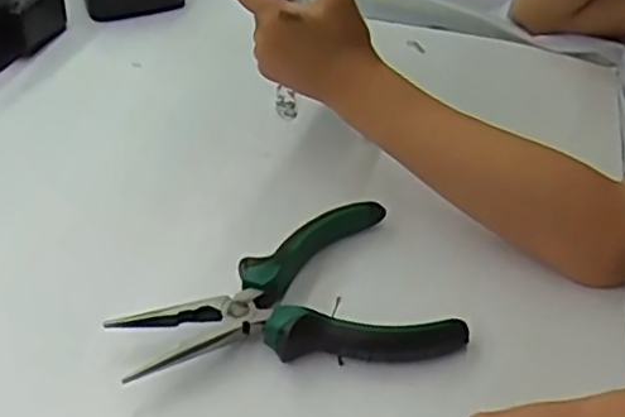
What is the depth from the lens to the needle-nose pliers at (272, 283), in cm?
35.0
